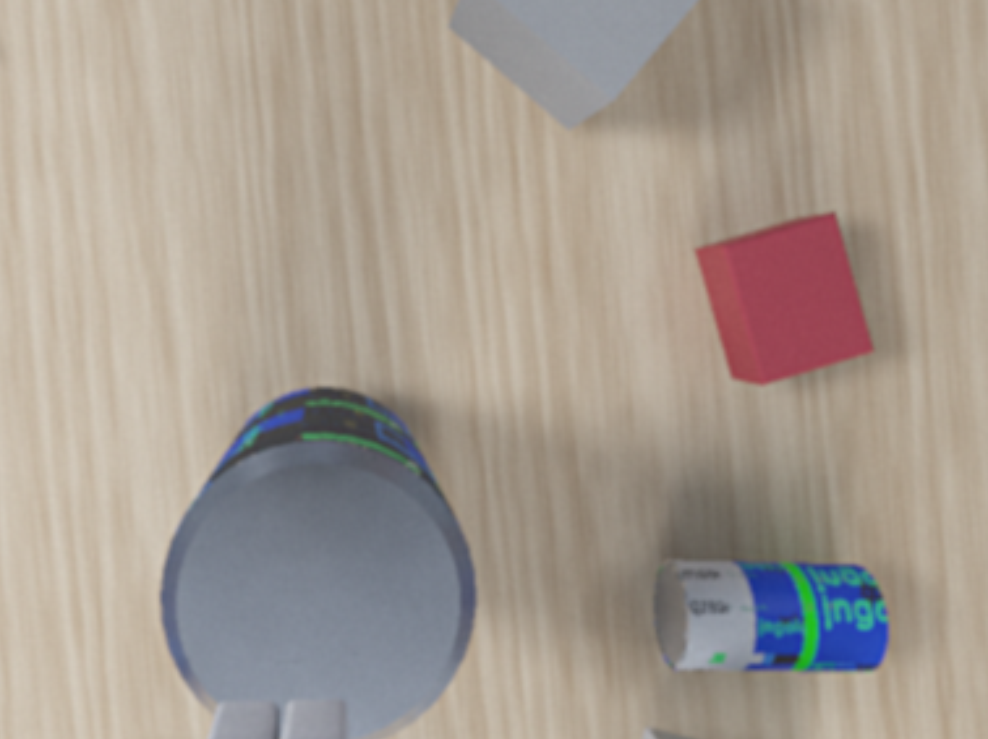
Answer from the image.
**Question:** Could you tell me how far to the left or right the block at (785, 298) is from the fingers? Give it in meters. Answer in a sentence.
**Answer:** The side offset from the fingertips to the block at (785, 298) works out to 0.144 meters right.

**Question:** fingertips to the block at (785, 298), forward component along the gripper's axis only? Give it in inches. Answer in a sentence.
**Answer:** Depth-wise, along the approach, the block at (785, 298) lies in front of the fingers by 5.8 inches.

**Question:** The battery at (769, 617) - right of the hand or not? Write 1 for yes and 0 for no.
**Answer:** 1

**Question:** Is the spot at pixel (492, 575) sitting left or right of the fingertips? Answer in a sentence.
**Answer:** With respect to the fingers, the spot at pixel (492, 575) is located on the right.

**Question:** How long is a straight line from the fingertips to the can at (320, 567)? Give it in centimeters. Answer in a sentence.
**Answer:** The can at (320, 567) is located 5.0 centimeters from the end effector's fingertips.

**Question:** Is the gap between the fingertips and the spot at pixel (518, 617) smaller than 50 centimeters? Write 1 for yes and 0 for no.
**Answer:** 1

